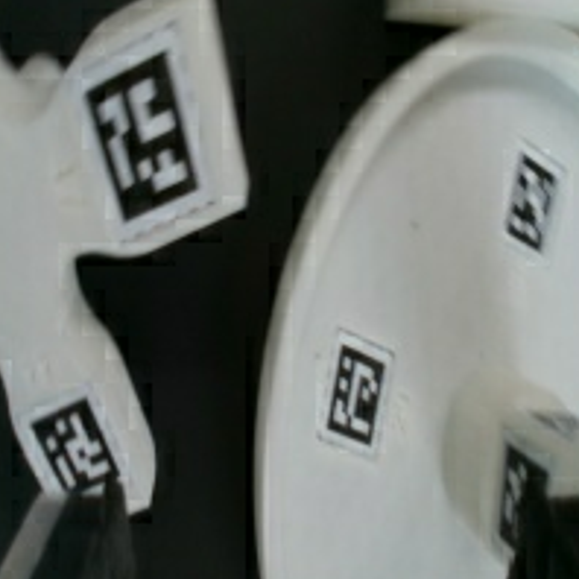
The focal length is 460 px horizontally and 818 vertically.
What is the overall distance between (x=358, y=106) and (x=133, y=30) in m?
0.10

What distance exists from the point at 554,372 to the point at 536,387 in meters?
0.01

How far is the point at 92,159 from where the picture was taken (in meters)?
0.11

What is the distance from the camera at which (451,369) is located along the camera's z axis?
0.635 ft

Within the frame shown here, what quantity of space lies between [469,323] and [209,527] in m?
0.12

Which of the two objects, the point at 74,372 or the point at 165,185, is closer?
the point at 165,185

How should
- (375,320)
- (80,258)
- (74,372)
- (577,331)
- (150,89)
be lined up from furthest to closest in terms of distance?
(577,331) > (375,320) > (80,258) > (74,372) > (150,89)

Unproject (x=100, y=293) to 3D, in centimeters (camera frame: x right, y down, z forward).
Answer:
(-6.6, 0.1, 16.4)

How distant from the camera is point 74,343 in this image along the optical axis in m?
0.13

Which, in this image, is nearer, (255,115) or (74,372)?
(74,372)

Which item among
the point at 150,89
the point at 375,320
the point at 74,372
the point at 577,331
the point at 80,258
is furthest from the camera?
the point at 577,331

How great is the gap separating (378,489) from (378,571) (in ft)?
0.07

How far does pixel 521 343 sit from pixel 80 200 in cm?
17.7

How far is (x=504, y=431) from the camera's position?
16.8cm

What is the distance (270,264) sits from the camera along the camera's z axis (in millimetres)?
177

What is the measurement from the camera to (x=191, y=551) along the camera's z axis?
0.584 feet

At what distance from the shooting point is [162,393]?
0.17 meters

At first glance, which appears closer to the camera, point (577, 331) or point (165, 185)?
point (165, 185)

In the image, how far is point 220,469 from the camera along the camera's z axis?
0.586 ft

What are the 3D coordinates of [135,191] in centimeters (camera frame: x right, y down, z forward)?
(-3.7, -1.3, 11.3)

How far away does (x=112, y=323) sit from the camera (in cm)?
16.6

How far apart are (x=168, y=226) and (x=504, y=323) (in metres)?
0.15

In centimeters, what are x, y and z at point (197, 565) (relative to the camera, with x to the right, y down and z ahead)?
(-3.5, 6.0, 17.9)
